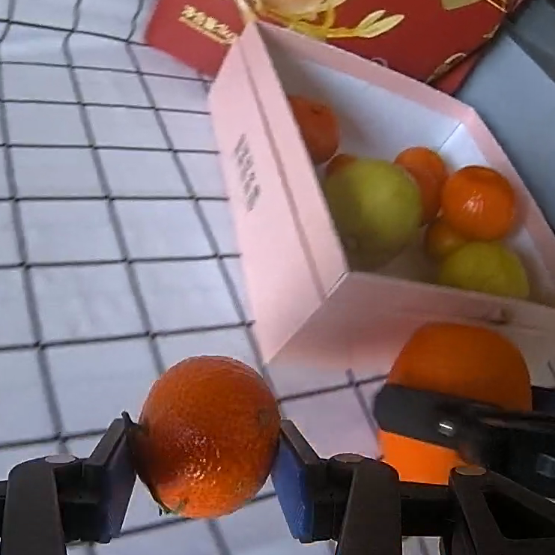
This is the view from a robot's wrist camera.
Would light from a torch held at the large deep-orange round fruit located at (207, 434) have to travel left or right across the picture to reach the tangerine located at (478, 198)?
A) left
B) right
B
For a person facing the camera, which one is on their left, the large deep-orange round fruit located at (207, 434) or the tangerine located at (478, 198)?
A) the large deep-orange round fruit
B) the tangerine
B
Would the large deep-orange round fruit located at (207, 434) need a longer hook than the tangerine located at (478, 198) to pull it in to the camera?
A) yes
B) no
B
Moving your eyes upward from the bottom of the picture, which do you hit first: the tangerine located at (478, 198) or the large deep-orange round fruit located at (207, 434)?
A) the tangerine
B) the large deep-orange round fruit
B
